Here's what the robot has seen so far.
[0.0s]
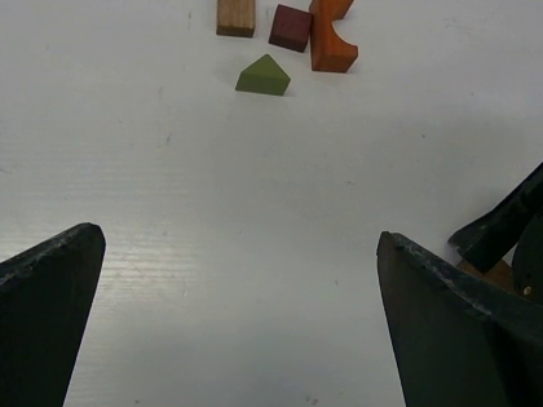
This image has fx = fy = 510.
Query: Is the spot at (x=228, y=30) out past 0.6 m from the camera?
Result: No.
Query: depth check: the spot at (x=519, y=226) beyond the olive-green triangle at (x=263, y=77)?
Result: No.
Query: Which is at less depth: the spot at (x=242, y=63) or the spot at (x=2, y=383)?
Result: spot at (x=2, y=383)
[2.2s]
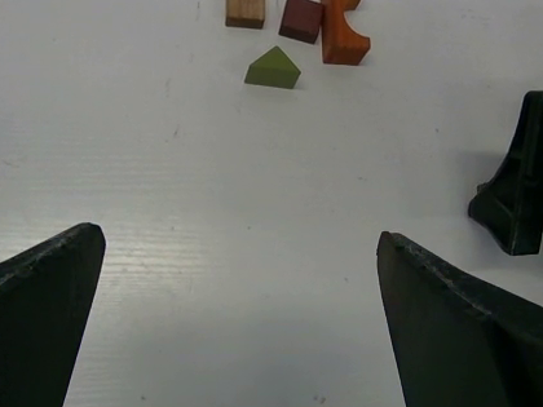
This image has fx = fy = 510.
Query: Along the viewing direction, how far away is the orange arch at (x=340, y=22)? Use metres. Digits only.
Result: 0.377
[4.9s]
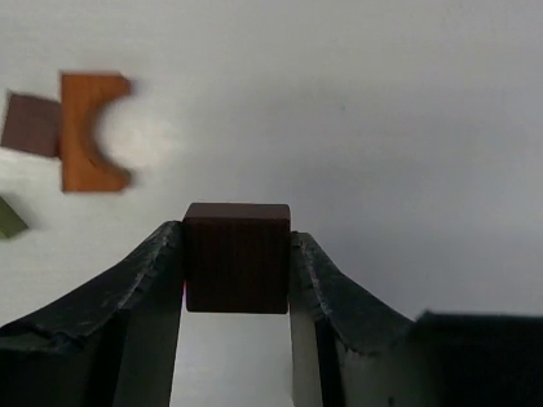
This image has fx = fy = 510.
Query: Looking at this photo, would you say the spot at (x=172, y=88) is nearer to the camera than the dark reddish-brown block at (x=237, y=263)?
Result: No.
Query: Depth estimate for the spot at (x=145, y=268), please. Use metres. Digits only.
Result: 0.109
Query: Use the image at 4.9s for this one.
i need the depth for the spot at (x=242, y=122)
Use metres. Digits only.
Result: 0.285
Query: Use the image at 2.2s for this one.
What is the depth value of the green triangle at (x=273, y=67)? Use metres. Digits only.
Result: 0.360
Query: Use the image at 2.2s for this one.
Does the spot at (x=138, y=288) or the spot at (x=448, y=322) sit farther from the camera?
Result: spot at (x=138, y=288)
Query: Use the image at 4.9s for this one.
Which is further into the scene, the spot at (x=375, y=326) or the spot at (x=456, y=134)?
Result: spot at (x=456, y=134)
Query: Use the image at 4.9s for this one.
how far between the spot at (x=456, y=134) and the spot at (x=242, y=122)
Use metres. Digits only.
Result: 0.128
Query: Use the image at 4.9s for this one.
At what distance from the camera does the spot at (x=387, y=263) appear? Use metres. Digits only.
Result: 0.306
